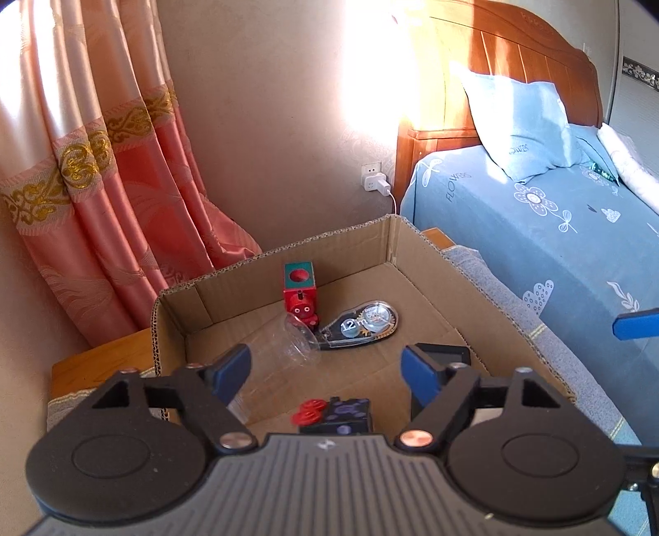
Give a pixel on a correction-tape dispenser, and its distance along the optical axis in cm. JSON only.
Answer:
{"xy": [367, 324], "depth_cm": 26.8}

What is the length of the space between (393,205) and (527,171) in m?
0.51

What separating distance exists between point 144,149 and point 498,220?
76.3cm

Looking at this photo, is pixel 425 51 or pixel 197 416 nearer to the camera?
pixel 197 416

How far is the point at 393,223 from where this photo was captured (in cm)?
31.1

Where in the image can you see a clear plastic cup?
(284, 351)

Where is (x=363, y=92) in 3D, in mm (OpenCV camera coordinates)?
(122, -609, 881)

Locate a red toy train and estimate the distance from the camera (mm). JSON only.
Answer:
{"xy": [301, 295], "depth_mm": 247}

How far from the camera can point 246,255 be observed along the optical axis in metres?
0.79

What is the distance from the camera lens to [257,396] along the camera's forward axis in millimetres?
232

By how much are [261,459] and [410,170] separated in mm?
1004

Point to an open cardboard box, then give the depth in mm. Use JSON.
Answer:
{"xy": [288, 252], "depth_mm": 277}

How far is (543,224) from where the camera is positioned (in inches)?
24.20

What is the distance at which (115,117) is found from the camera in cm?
34.6

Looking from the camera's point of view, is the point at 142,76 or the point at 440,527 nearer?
the point at 440,527

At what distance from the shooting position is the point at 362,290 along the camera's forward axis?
318mm

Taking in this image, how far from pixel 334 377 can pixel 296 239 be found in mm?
928

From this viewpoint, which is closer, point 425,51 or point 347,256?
point 347,256

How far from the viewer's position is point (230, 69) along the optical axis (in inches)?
26.57

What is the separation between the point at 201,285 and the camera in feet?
0.84

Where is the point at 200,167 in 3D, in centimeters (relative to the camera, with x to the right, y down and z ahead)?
(-36.8, -32.1, 80.9)

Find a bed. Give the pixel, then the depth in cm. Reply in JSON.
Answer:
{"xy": [556, 248], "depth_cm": 55.0}
